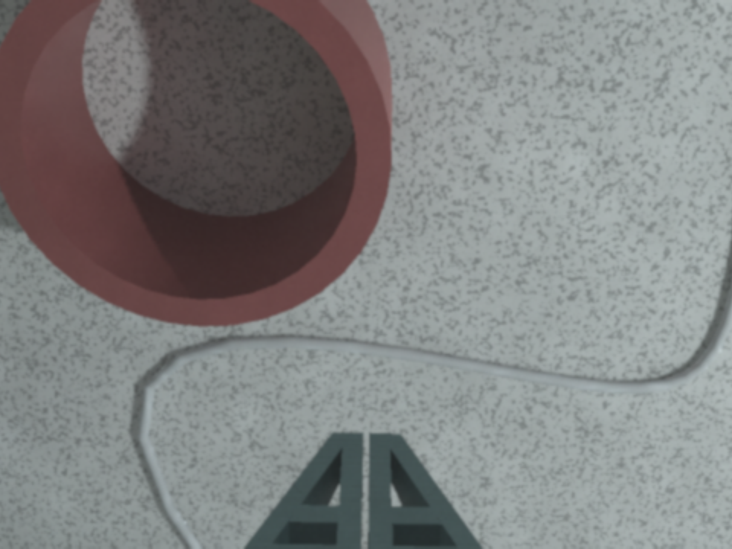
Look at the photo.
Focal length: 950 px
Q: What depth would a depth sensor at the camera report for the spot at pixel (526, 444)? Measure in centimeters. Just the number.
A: 31.3
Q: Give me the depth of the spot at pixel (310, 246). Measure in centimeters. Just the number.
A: 23.6
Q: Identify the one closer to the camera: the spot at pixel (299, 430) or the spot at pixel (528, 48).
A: spot at pixel (528, 48)
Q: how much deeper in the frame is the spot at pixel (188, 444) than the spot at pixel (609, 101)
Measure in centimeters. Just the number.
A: 6.0
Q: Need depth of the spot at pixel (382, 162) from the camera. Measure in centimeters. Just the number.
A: 21.5
